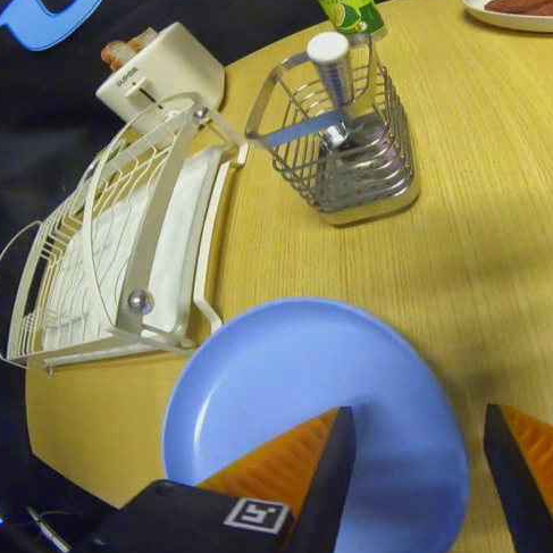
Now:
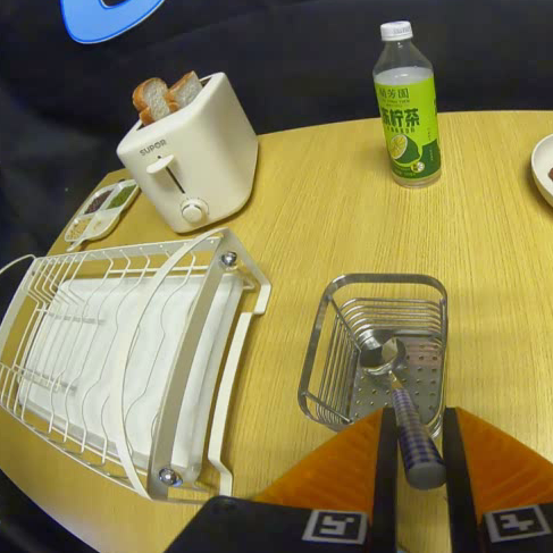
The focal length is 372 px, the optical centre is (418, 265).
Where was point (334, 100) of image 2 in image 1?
[281, 22]
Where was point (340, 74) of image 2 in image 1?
[280, 1]
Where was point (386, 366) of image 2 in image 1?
[356, 151]
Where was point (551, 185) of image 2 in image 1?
[486, 11]
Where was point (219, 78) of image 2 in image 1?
[173, 25]
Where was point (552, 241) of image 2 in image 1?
[499, 46]
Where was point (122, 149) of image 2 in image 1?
[100, 90]
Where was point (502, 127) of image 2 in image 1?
out of view
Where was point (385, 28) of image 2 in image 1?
out of view
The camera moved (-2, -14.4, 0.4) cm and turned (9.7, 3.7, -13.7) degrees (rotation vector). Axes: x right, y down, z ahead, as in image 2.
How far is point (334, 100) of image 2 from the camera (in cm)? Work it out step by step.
Same point in image 1: (281, 22)
Lens distortion: too large to triangulate
Estimated depth: about 58.5 cm
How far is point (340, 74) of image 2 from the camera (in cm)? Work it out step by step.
Same point in image 1: (280, 1)
Lens distortion: too large to triangulate
Estimated depth: about 54.5 cm
